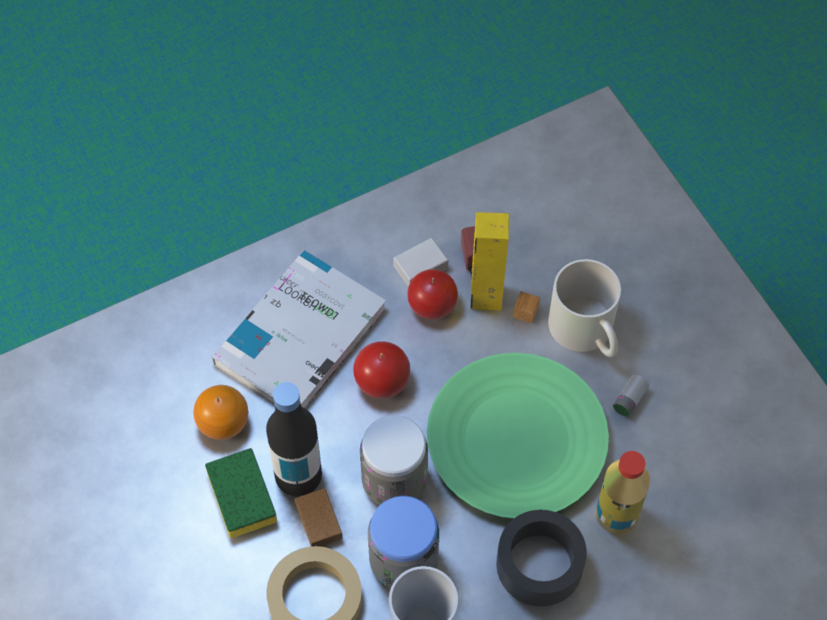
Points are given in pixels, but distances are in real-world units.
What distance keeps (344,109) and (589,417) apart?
1.359 m

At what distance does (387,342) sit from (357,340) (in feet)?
0.232

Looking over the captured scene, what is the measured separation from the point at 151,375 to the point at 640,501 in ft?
2.141

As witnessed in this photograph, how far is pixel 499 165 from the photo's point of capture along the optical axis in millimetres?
2266

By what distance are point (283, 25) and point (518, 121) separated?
536 mm

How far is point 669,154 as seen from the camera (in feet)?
10.513

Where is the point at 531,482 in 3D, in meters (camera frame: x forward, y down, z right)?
(2.031, 0.216, 0.147)

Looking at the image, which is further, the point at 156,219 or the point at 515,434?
the point at 156,219

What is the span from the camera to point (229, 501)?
6.535 ft

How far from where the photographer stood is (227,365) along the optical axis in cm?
208.7

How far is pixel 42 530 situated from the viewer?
2.003 metres

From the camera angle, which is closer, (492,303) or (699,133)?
(492,303)

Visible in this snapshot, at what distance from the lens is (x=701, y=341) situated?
213.3cm

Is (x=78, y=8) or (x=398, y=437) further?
(x=78, y=8)

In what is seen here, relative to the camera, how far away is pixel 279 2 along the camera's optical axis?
3.387 m

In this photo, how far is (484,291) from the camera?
6.923 ft

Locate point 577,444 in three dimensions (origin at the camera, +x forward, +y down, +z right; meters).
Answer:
(2.052, 0.170, 0.208)
